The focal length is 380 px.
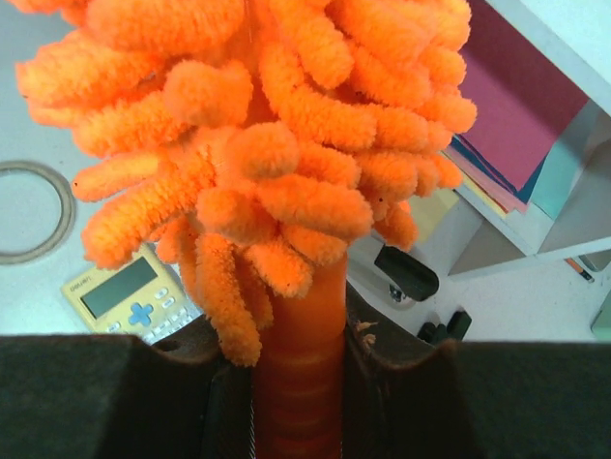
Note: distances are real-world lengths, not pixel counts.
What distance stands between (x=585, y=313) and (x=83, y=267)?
555 millimetres

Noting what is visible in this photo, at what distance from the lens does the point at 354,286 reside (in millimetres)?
397

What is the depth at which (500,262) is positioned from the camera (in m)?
0.354

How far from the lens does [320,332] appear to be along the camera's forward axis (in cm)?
9.1

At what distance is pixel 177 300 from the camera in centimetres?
33.3

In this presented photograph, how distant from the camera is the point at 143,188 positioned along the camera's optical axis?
6.9 cm

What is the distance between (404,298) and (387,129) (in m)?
0.348

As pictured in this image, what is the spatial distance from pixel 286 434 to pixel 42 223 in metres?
0.334

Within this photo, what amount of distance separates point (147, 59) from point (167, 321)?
0.298 metres

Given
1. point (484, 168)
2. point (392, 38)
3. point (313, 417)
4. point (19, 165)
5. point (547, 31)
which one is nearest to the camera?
point (392, 38)

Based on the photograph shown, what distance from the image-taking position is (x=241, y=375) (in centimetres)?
7.8

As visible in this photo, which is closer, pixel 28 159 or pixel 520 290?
pixel 28 159

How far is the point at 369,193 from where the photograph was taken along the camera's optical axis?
8.2 centimetres

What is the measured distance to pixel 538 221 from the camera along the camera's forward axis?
1.062 feet

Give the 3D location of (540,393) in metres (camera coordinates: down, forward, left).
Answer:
(0.013, 0.031, -0.019)

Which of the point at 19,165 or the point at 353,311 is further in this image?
the point at 19,165

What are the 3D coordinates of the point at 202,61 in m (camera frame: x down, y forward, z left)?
(-0.030, 0.068, 0.018)

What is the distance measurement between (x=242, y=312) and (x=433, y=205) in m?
0.399

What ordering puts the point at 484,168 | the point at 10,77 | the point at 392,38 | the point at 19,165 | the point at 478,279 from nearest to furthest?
the point at 392,38
the point at 484,168
the point at 19,165
the point at 10,77
the point at 478,279

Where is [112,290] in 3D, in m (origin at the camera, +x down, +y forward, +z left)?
(0.051, 0.323, 0.164)

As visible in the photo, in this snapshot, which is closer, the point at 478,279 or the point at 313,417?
the point at 313,417

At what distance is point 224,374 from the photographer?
6.4cm

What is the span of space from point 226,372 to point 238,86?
0.161 ft
